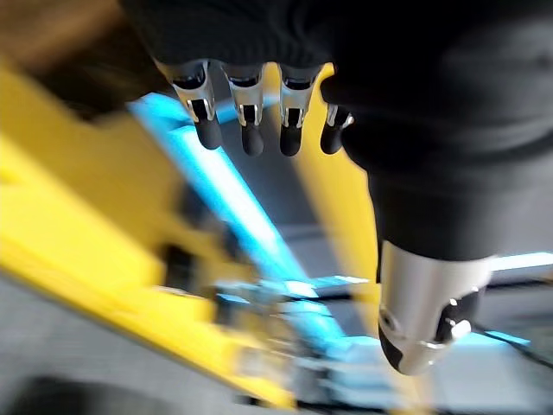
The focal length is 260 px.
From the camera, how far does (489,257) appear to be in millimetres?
78

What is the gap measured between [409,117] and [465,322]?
0.092 metres

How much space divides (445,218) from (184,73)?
0.118 m

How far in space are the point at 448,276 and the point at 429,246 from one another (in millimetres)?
15

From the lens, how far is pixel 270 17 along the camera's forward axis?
6.1cm

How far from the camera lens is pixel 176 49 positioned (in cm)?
7.8

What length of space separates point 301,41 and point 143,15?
43mm

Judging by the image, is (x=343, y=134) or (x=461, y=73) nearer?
(x=461, y=73)

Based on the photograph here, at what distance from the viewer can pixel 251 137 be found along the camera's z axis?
184 millimetres

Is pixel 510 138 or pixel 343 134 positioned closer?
pixel 510 138

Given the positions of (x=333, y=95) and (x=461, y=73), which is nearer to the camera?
(x=461, y=73)

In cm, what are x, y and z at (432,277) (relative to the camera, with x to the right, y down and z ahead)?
(5.3, 2.2, 9.3)

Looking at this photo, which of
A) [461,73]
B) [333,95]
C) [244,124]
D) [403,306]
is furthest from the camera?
[244,124]

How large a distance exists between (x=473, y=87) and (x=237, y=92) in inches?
4.83

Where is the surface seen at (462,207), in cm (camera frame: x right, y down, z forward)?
(4.4, -0.2, 6.4)

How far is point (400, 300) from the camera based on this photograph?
109 mm

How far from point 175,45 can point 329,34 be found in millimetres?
45

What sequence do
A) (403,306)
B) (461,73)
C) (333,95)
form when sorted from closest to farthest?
(461,73) → (333,95) → (403,306)

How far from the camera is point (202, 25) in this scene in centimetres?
6.8

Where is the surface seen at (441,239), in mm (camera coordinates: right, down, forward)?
(46, 7, 76)

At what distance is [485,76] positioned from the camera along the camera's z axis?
0.046 m

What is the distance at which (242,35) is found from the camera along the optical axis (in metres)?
0.068

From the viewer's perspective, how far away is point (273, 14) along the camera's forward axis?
0.197ft
